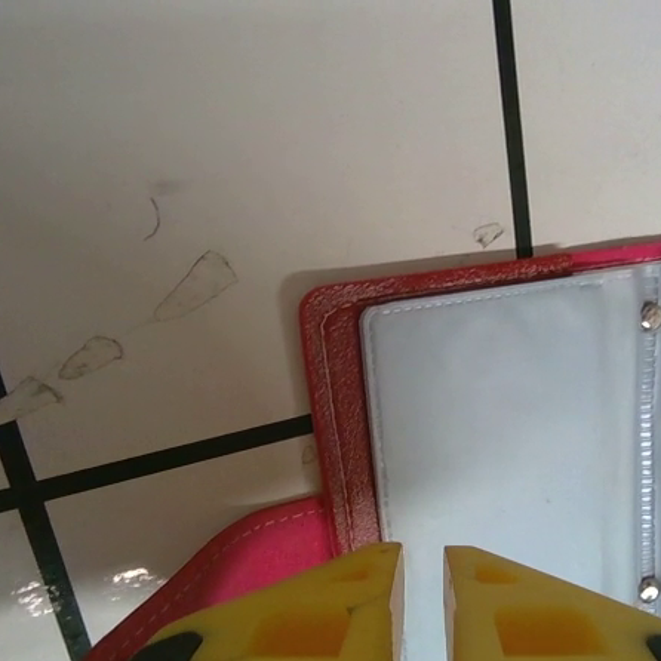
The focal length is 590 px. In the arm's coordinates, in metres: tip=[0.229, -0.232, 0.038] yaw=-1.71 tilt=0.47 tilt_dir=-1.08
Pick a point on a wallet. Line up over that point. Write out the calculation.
Wallet: pixel (649, 421)
Going straight down, the gripper lands at: (377, 512)
Gap right in the image ≈ 0.065 m
Gap up in the image ≈ 0.012 m
Image right, in the arm's axes = (cos(yaw), sin(yaw)) = (cos(-1.71), sin(-1.71)) = (-0.139, -0.990)
Image up, in the arm's axes = (-sin(yaw), cos(yaw)) = (0.990, -0.139)
Move = gap right × image right + gap up × image up = 0.065 × (-0.139, -0.990) + 0.012 × (0.990, -0.139) = (0.003, -0.066) m
New position = tip + move = (0.229, -0.232) + (0.003, -0.066) = (0.232, -0.298) m
Distance to move = √(0.003² + (-0.066)²) = 0.066 m
Already lined up (within 0.02 m)? 0.066 ≥ 0.02, so no
